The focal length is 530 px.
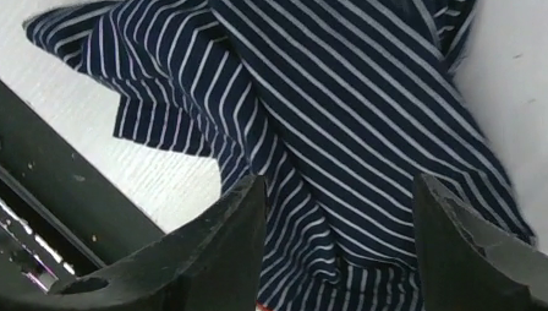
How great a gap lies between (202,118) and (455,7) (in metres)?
0.113

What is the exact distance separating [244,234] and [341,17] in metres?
0.112

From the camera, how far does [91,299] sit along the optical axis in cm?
6.7

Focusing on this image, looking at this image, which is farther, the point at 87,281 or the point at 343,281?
the point at 343,281

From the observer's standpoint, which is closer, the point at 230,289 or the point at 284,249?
the point at 230,289

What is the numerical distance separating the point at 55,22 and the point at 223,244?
0.608ft

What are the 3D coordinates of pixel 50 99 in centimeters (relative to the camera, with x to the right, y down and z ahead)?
(-11.0, -2.8, 27.8)

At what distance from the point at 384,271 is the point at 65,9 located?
0.188 meters

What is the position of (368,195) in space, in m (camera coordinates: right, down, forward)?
(0.038, 0.016, 0.211)

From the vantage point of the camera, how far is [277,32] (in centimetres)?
19.9

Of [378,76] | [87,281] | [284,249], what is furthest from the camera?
[284,249]

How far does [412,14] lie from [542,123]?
8.1cm

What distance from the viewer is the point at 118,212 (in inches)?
10.96

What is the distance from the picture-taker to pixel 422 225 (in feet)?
0.422

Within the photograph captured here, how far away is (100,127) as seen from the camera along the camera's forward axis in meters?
0.273

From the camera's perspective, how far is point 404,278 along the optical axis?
0.218 metres

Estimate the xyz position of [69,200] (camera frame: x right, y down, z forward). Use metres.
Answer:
(-0.103, 0.022, 0.287)

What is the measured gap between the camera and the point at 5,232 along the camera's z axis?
29.1 centimetres

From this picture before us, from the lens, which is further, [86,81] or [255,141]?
[86,81]

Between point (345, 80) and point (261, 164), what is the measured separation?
4.5cm

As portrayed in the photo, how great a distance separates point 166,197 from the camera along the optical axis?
0.880 feet

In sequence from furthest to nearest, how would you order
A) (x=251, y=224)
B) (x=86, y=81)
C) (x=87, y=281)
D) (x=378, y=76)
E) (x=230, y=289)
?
(x=86, y=81) > (x=378, y=76) > (x=251, y=224) > (x=230, y=289) > (x=87, y=281)

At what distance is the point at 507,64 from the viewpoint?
0.220 meters
